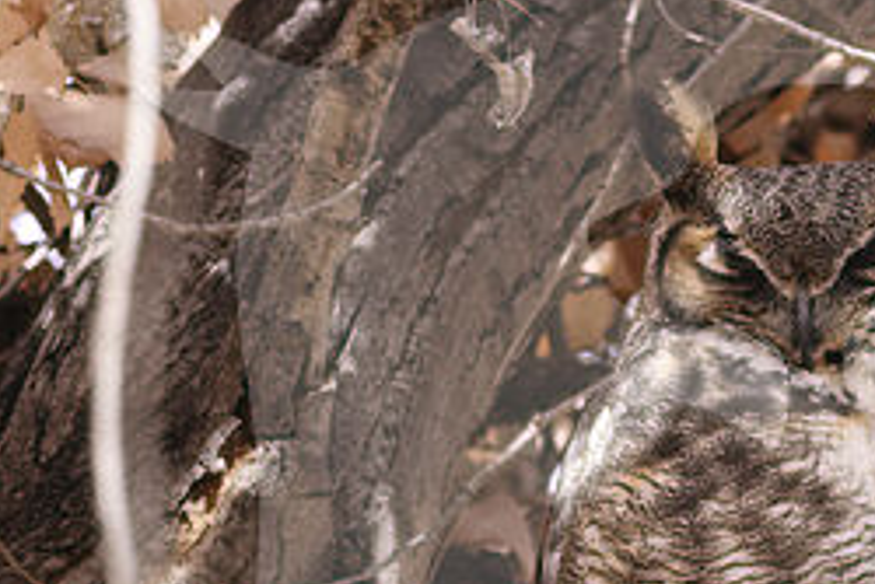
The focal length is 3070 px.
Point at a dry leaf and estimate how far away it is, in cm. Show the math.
Location: (85, 124)
Edges: (29, 106), (169, 148)
Apparent size = sqrt((169 - 29)^2 + (148 - 106)^2) = 146 px
Physical size: about 5.5 cm
Distance from the camera = focal length * physical size / apparent size = 3070 * 5.5 / 146 = 115.7 cm
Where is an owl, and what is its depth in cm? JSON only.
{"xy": [775, 536], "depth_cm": 134.0}
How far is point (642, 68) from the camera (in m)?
1.409
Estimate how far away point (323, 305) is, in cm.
131.0
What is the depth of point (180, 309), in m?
1.327
